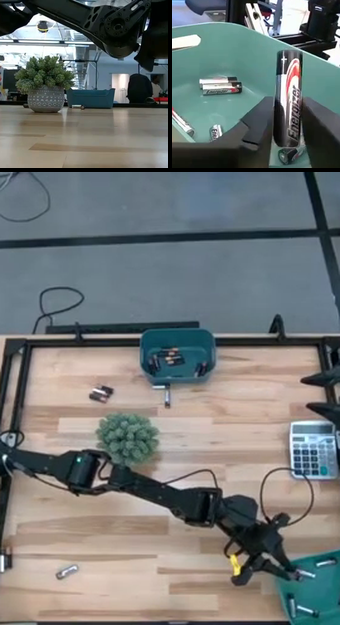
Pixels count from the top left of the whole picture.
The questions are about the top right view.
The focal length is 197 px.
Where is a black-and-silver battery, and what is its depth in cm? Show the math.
Location: (290, 100)
Opposite edges: (286, 148), (289, 50)
Span in pixels = √((289 - 286)² + (148 - 50)²) = 98 px
Real span ≈ 4.8 cm
Depth = focal length · real span / span in pixels = 197 · 4.8 / 98 = 9.6 cm
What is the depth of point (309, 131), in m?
0.084
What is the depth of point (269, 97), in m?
0.102
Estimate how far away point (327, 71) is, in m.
0.202
